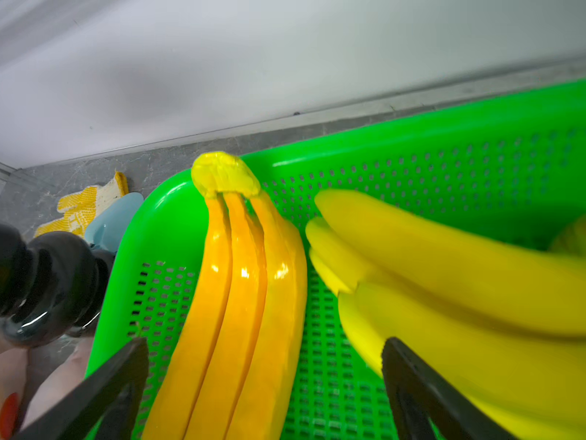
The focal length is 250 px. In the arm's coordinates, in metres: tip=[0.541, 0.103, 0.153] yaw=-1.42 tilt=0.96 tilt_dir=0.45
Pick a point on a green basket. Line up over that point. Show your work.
Green basket: at (442, 160)
Where the gripper would land: (325, 346)
Gap right in the image ≈ 0.094 m
Gap up in the image ≈ 0.098 m
Image right, in the arm's axes = (cos(yaw), sin(yaw)) = (cos(-1.42), sin(-1.42)) = (0.150, -0.989)
Image up, in the arm's axes = (-sin(yaw), cos(yaw)) = (0.989, 0.150)
Move = gap right * image right + gap up * image up = 0.094 * (0.150, -0.989) + 0.098 * (0.989, 0.150) = (0.111, -0.078) m
Target = tip + move = (0.541, 0.103) + (0.111, -0.078) = (0.652, 0.025) m
Length of the move = sqrt(0.111^2 + (-0.078)^2) = 0.136 m
Already lined up (within 0.02 m)? 0.136 >= 0.02, so no
